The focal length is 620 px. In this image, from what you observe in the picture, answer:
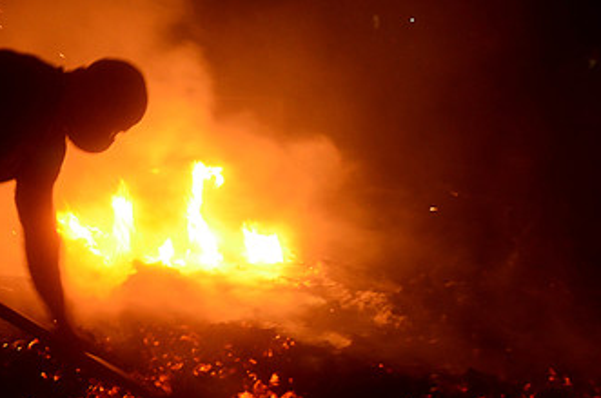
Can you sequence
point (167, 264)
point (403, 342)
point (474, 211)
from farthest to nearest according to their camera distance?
1. point (474, 211)
2. point (167, 264)
3. point (403, 342)

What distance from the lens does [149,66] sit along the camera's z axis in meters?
9.42

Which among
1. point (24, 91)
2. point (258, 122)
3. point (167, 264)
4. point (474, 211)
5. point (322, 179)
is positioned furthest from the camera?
point (258, 122)

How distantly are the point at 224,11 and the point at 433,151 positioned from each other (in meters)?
4.76

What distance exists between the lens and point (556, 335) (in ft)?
15.4

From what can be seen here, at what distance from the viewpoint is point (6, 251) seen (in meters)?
6.22

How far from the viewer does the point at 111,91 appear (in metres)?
2.67

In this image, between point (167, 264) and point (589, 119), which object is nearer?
point (167, 264)

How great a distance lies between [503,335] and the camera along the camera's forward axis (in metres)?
4.67

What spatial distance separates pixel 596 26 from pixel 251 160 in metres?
5.07

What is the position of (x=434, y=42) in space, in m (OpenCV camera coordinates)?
(2.36, -2.86, 12.22)

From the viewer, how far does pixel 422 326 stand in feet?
16.0

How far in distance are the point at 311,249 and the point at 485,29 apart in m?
6.29

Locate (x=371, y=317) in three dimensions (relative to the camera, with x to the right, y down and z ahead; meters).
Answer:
(0.52, 0.92, 5.02)

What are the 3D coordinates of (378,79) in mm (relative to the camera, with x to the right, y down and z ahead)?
(1508, -2456, 13406)

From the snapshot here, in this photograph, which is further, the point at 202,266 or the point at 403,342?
the point at 202,266

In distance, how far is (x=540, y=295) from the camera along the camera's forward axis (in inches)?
210

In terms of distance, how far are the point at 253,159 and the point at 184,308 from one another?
484 cm

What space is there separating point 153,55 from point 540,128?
599 cm

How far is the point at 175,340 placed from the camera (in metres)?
4.02

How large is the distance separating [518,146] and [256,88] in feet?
17.2

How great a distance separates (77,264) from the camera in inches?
229

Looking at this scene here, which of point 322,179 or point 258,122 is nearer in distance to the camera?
point 322,179
